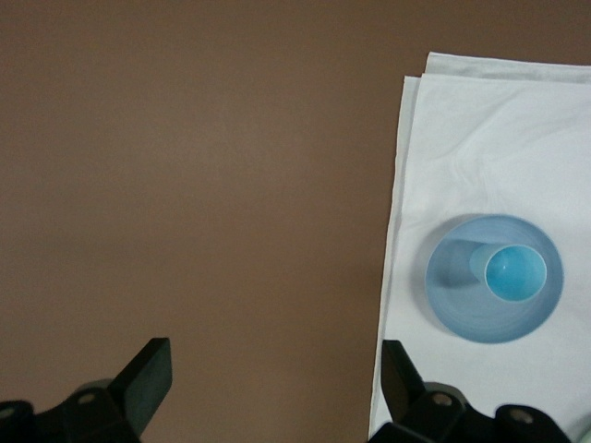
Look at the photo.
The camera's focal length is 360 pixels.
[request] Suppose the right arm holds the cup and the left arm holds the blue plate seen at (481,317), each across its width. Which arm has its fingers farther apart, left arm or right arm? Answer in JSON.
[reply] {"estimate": "left arm"}
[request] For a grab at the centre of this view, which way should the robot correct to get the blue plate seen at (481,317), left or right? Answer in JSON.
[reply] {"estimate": "right"}
